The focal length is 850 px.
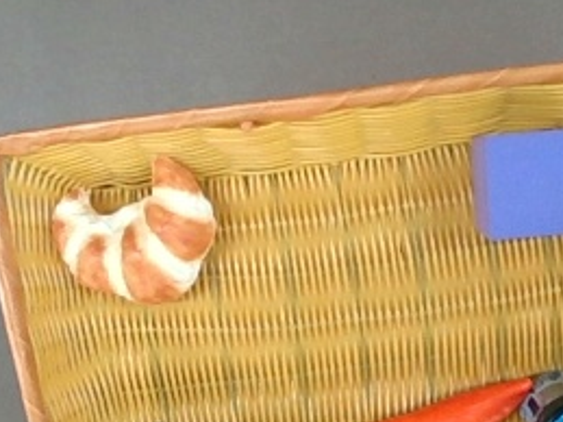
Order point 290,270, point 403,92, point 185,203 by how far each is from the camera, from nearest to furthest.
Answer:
point 403,92
point 185,203
point 290,270

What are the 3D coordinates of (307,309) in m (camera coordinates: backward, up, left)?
(-0.560, -0.066, -0.018)

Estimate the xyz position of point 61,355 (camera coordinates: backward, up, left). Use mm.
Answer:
(-548, -93, 139)

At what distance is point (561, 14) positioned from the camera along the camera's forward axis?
0.542 meters

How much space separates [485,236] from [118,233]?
0.738 feet

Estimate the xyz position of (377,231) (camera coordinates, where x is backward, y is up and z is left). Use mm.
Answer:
(-553, -14, -63)

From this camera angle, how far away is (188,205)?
527mm

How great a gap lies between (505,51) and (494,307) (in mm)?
167

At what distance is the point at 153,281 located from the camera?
0.526m

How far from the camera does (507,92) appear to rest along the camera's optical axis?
19.39 inches

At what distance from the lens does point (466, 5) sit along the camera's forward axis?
0.549m

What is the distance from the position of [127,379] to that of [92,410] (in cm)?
3.0

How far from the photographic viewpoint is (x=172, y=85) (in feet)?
1.881

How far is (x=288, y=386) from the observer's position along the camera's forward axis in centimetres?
56.1

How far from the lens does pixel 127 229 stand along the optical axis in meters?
0.534

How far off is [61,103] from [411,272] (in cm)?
25.6

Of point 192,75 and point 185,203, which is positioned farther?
point 192,75

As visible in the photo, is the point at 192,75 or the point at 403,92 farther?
the point at 192,75

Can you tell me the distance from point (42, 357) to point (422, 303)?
0.243 m

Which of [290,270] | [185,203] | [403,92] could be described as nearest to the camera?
[403,92]

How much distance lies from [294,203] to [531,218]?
0.158 m

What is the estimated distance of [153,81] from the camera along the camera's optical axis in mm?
575
